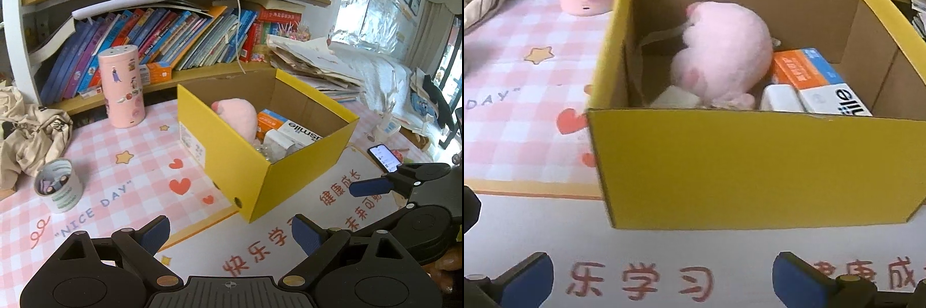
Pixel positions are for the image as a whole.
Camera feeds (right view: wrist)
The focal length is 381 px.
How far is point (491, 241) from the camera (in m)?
0.269
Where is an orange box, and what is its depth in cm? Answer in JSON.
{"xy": [801, 66], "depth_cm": 32.4}
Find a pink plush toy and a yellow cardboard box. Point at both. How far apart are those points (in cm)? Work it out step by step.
Pink plush toy: at (724, 52), depth ≈ 30.3 cm
Yellow cardboard box: at (775, 168), depth ≈ 21.3 cm
Offset across the image ≈ 9.7 cm
Depth offset = 30.3 − 21.3 = 9.0 cm
Straight-line distance = √(offset across the image² + depth offset²) = √(9.7² + 9.0²) = 13.2 cm
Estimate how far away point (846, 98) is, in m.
0.298
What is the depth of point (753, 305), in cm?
23.7
